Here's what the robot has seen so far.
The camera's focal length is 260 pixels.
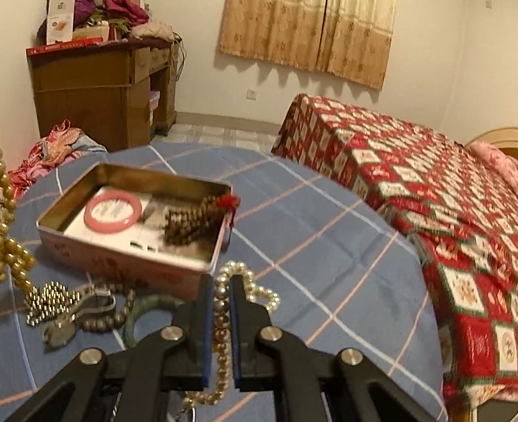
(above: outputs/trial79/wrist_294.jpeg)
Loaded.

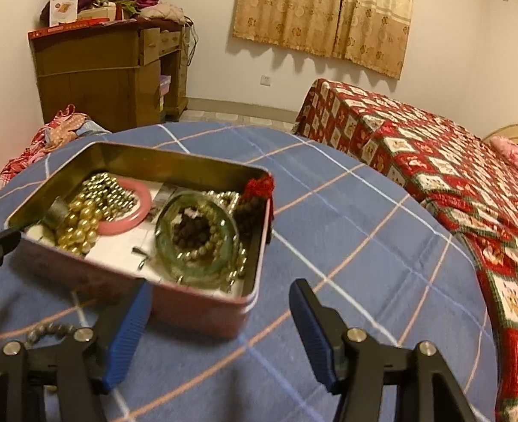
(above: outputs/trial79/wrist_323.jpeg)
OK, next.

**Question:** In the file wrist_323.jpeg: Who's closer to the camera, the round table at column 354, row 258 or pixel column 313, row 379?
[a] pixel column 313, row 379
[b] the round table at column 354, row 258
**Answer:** [a]

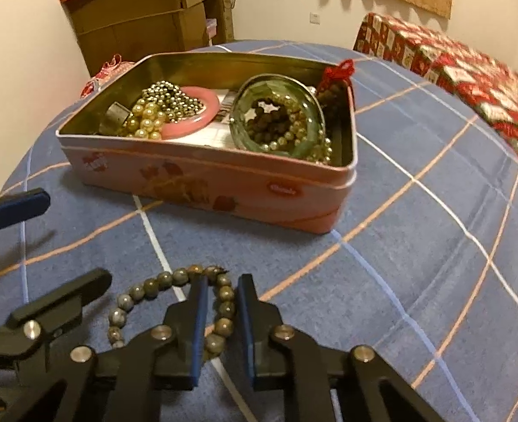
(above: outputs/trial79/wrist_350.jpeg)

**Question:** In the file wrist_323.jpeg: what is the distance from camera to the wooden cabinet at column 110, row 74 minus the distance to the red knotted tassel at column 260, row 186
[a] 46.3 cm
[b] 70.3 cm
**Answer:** [b]

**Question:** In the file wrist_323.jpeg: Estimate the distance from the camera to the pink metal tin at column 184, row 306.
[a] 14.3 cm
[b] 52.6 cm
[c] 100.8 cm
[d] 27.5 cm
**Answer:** [a]

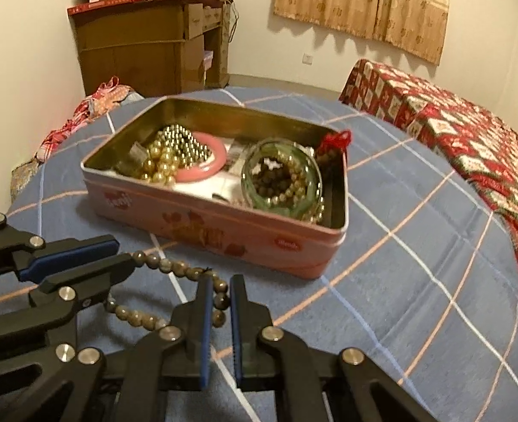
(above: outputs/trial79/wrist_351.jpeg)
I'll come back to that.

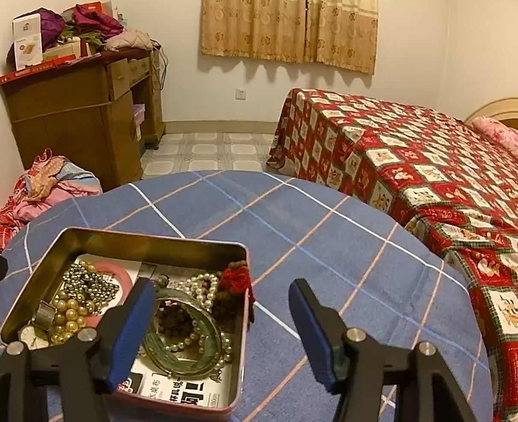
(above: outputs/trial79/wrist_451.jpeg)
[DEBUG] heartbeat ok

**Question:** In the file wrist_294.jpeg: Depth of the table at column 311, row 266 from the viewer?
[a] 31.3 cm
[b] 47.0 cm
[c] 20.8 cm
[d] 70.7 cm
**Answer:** [a]

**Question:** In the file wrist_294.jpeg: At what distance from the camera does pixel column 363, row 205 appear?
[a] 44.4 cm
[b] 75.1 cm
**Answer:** [a]

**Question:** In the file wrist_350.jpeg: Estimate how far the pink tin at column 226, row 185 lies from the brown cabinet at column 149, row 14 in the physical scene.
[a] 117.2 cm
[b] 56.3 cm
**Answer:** [a]

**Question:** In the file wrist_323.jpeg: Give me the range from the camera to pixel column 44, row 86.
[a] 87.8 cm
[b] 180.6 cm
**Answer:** [a]

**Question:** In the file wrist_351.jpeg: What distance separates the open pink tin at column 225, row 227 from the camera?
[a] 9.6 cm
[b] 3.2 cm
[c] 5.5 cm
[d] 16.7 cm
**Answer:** [d]

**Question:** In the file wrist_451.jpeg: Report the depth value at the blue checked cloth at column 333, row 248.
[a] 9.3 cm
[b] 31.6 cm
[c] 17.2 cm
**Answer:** [b]

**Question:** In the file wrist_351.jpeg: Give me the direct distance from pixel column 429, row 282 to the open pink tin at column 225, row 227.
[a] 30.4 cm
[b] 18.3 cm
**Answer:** [b]

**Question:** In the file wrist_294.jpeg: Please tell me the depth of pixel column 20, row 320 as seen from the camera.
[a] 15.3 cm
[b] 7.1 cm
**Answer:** [a]

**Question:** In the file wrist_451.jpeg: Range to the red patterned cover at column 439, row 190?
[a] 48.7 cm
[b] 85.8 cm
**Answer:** [a]

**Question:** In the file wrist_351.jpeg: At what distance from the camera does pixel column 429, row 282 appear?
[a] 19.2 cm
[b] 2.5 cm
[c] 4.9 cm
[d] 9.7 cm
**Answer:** [a]

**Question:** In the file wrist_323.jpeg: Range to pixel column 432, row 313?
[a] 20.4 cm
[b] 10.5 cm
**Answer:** [a]

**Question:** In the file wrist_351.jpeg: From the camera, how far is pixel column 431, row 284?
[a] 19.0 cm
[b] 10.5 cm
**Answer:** [a]

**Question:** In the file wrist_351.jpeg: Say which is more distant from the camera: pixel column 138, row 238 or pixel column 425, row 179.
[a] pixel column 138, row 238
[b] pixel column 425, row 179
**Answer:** [b]

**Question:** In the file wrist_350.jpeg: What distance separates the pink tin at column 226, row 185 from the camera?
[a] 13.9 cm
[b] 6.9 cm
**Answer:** [a]

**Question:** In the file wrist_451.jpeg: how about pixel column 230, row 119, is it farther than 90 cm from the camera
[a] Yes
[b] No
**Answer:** [a]

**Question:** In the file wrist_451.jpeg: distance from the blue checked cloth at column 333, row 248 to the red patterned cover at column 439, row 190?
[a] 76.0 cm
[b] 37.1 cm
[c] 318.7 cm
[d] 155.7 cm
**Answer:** [b]

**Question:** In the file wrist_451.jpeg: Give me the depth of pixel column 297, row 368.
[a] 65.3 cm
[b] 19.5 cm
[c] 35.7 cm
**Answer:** [b]

